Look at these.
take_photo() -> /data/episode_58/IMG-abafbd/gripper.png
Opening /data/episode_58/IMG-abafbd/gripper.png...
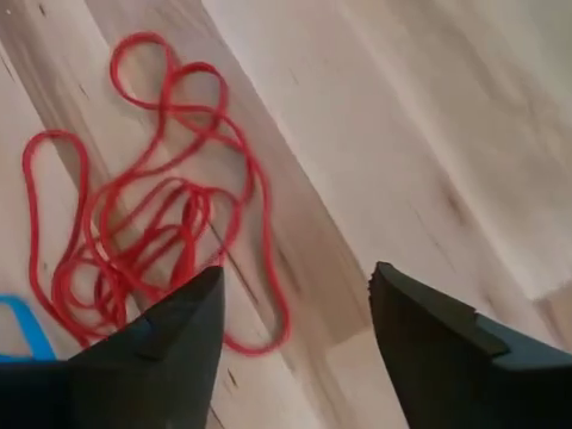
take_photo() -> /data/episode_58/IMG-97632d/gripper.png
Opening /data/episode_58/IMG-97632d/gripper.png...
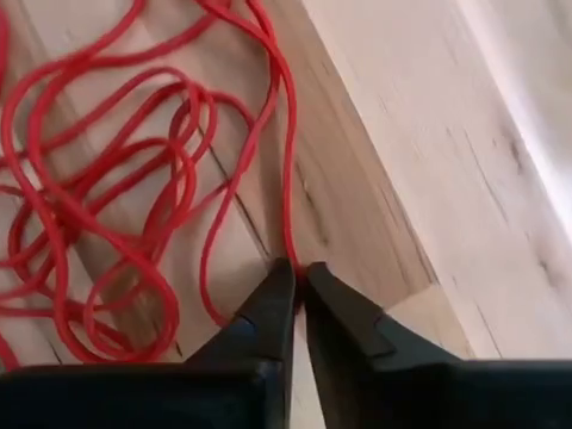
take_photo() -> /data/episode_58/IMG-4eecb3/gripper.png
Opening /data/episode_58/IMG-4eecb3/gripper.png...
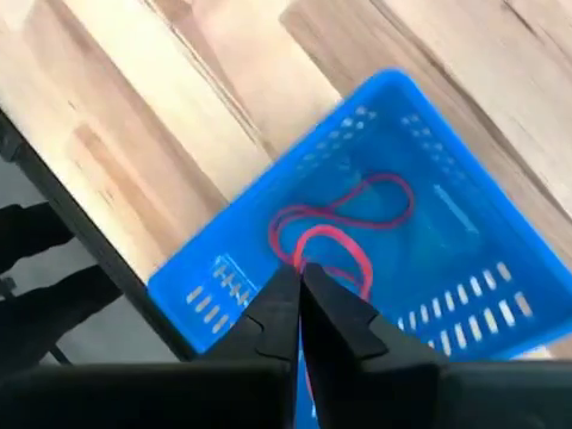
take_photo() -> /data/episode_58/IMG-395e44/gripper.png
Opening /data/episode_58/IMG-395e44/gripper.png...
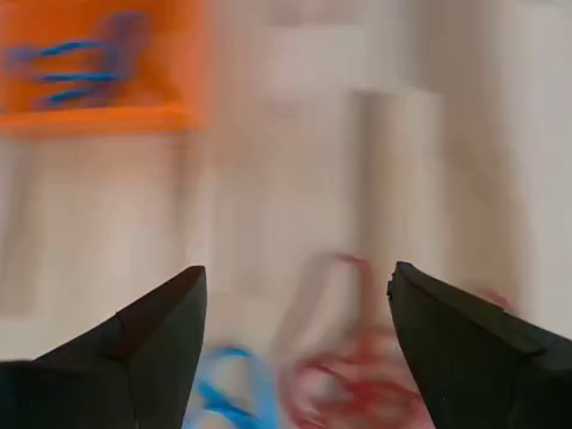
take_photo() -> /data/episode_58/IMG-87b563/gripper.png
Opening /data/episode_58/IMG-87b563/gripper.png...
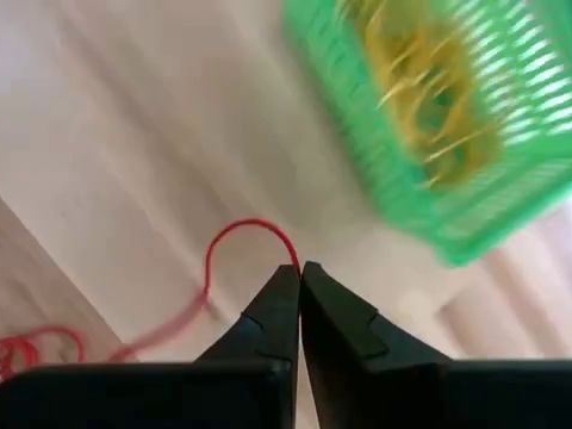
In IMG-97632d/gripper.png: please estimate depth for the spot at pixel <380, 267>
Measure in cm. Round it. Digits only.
11
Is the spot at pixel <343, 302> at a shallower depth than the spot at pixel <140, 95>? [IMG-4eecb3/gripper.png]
yes
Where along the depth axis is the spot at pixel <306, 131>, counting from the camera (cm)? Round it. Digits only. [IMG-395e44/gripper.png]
22
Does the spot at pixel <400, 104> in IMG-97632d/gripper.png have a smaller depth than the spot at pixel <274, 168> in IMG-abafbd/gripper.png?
yes
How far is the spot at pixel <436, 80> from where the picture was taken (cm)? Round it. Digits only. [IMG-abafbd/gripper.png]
15
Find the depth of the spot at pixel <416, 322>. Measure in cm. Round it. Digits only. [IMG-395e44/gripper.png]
9
